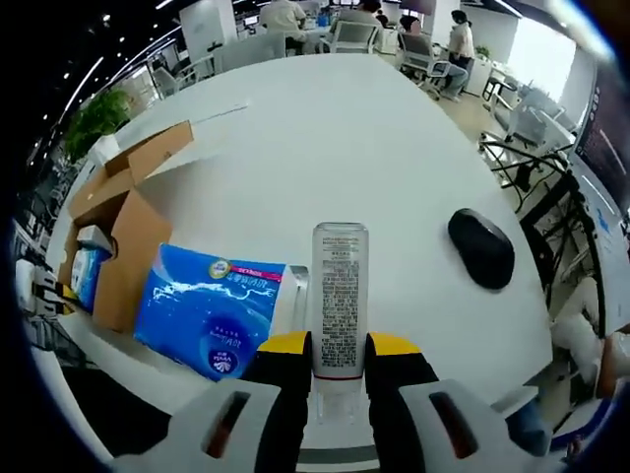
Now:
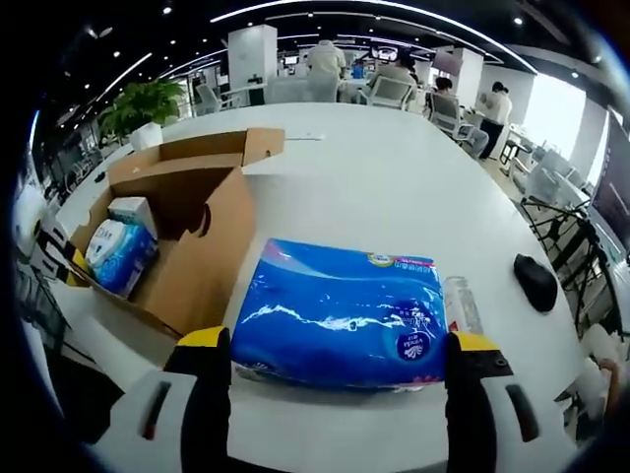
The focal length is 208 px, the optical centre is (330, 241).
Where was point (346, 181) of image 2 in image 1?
[254, 152]
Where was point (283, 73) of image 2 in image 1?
[244, 34]
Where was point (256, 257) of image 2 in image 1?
hidden
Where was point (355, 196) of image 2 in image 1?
[258, 168]
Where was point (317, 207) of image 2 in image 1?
[220, 189]
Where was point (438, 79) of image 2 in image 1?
[403, 18]
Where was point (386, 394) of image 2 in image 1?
hidden
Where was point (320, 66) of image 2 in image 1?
[276, 22]
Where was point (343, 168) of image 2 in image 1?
[256, 136]
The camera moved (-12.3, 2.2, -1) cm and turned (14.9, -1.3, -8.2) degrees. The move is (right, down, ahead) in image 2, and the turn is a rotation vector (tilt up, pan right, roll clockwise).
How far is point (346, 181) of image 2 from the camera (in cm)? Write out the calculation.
In image 1: (254, 152)
Lens distortion: too large to triangulate
Depth by eye ~ 33.1 cm
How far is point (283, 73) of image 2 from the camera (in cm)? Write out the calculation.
In image 1: (244, 34)
Lens distortion: too large to triangulate
Depth by eye ~ 402.8 cm
